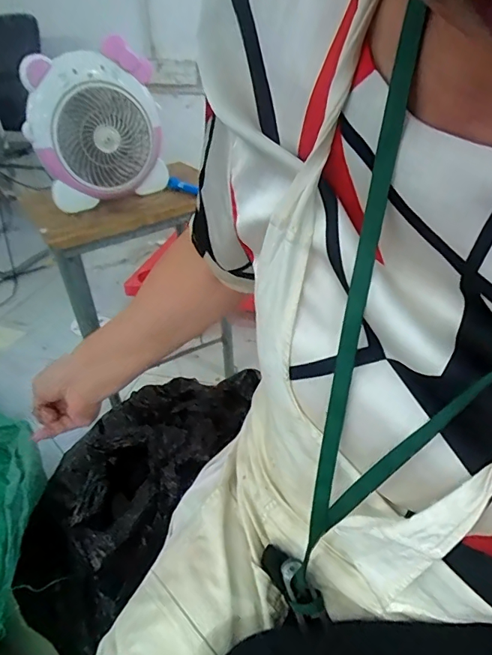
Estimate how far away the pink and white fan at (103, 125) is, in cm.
89.8
